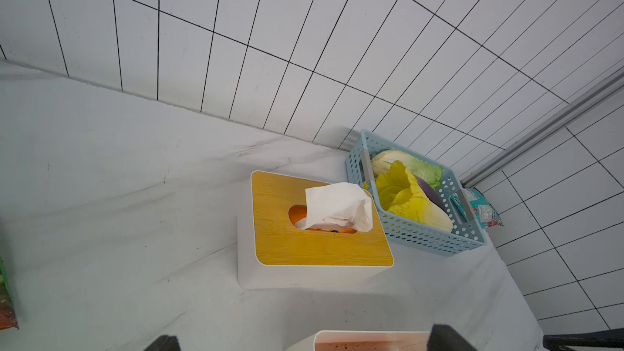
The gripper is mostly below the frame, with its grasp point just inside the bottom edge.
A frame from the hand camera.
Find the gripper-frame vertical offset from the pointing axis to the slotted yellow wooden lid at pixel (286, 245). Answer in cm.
9.0 down
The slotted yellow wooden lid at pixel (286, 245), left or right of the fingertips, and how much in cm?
0.4 left
